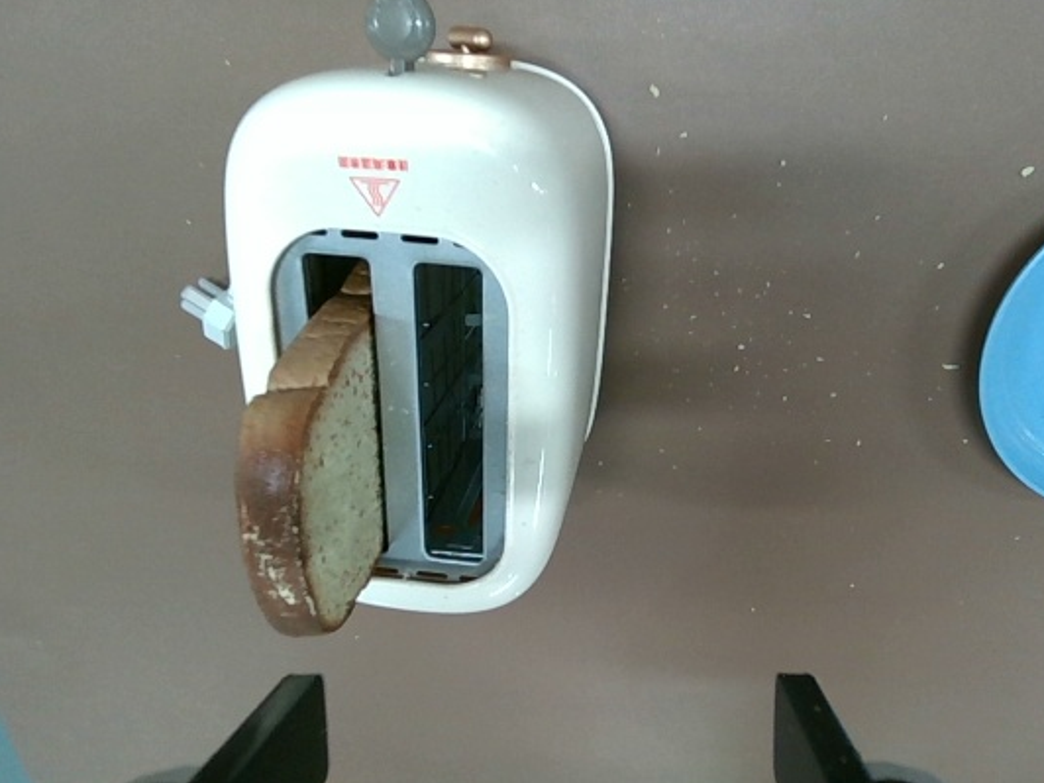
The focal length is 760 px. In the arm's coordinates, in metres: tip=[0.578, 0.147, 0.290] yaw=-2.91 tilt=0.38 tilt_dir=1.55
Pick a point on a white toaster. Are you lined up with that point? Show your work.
White toaster: at (519, 181)
Going straight down, the gripper lands at: (632, 283)
Error right in the image ~ -0.030 m
Error up in the image ~ 0.083 m
Image right, in the arm's axes = (cos(yaw), sin(yaw)) = (cos(-2.91), sin(-2.91)) = (-0.973, -0.230)
Image up, in the arm's axes = (-sin(yaw), cos(yaw)) = (0.230, -0.973)
Move = error right * image right + error up * image up = -0.030 * (-0.973, -0.230) + 0.083 * (0.230, -0.973) = (0.048, -0.074) m
New position = tip + move = (0.578, 0.147) + (0.048, -0.074) = (0.626, 0.073) m
Distance to move = sqrt(0.048**2 + (-0.074)**2) = 0.088 m
Lined up (within 0.02 m)? 0.088 >= 0.02, so no
